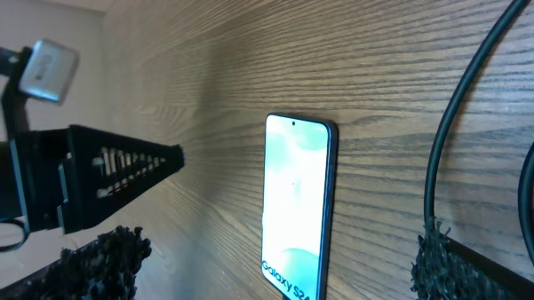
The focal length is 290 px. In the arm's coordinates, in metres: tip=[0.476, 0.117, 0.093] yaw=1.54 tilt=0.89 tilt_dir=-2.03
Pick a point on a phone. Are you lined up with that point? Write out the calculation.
Phone: at (300, 138)
Where the gripper would land if lowered vertically: (417, 188)
Gap right in the image ≈ -0.086 m
Gap up in the image ≈ 0.022 m
Image right, in the arm's axes = (cos(yaw), sin(yaw)) = (cos(1.54), sin(1.54)) = (0.031, 1.000)
Image up, in the arm's axes = (-sin(yaw), cos(yaw)) = (-1.000, 0.031)
Move = gap right · image right + gap up · image up = -0.086 · (0.031, 1.000) + 0.022 · (-1.000, 0.031) = (-0.025, -0.085) m
Goal = tip + move = (0.476, 0.117) + (-0.025, -0.085) = (0.451, 0.032) m
Distance to move = √((-0.025)² + (-0.085)²) = 0.089 m
Lined up (within 0.02 m)? 0.089 ≥ 0.02, so no
